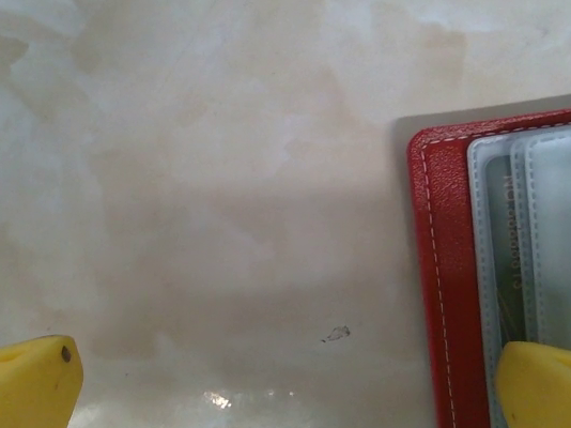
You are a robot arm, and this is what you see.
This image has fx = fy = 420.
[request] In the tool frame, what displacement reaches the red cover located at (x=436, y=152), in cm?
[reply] right by 3.4, then up by 4.1, then forward by 2.4
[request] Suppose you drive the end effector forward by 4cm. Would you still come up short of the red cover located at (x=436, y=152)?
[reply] no
